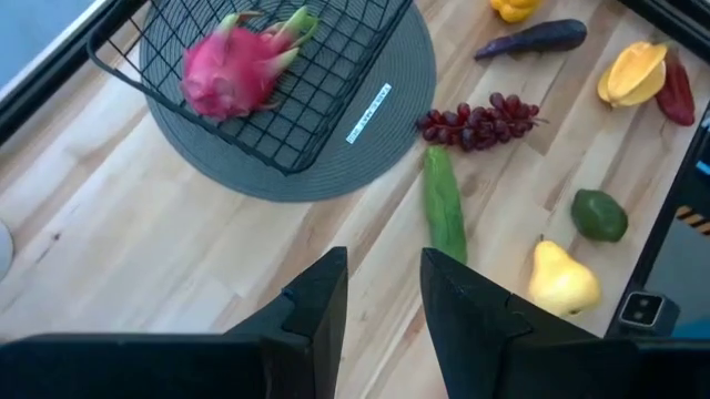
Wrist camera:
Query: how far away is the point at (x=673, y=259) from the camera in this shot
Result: About 19.5 inches
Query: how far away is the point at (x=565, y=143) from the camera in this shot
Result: About 19.4 inches
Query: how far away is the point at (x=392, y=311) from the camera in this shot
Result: About 16.6 inches
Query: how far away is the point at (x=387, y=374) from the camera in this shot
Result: About 16.1 inches
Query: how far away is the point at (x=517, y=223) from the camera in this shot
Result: About 18.2 inches
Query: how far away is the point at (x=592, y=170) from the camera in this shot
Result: About 19.4 inches
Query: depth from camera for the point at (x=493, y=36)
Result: About 20.0 inches
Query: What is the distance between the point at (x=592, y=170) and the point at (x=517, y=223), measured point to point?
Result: About 5.6 inches
